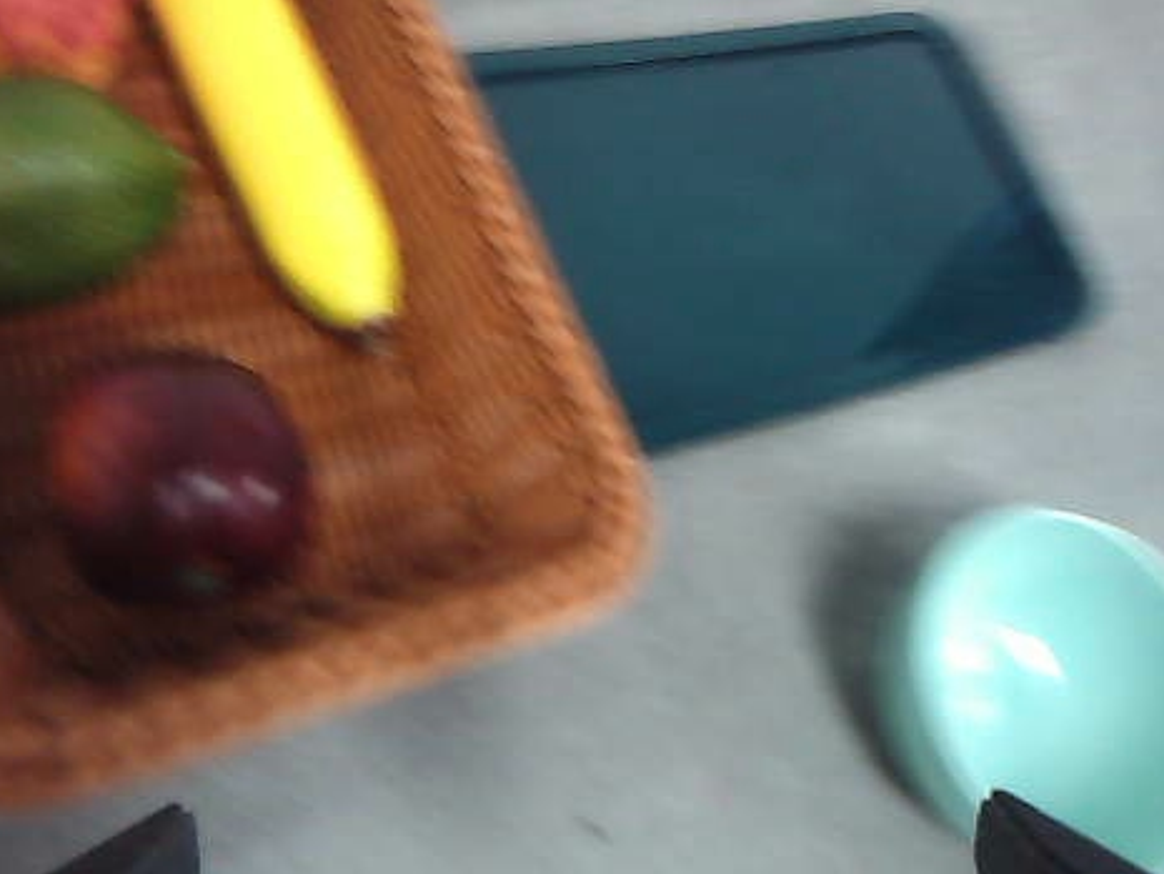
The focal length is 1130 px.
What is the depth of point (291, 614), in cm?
32.3
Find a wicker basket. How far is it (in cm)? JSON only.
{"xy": [526, 569], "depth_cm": 31.0}
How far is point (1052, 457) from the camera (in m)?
0.459
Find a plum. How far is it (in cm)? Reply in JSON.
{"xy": [178, 479], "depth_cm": 27.3}
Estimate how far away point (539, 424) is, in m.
0.332
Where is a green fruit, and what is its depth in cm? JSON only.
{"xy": [11, 186], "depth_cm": 28.8}
